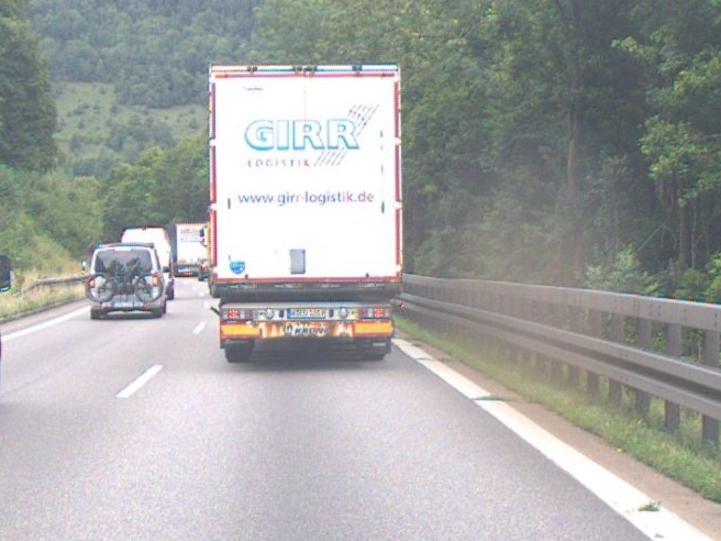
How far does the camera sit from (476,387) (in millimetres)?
20976

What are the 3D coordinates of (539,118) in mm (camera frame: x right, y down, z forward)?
(5128, -4170, 51175)

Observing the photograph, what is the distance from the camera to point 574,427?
16.5 metres

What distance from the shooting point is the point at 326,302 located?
2666 centimetres

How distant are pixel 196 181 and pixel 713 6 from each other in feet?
41.6

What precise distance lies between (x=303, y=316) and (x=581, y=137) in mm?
19930

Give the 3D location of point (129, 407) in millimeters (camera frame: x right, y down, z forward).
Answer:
(-2450, 1382, 18745)

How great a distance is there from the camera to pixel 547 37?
143ft

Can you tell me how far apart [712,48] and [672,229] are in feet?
33.6

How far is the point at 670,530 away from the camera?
400 inches

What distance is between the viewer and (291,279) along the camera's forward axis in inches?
906

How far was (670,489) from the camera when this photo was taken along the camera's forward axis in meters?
12.0

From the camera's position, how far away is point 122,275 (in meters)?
45.3

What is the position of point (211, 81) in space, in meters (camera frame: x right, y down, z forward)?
(-1.90, -2.28, 22.47)

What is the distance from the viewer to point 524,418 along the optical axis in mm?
16973

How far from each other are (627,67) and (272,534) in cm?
3178
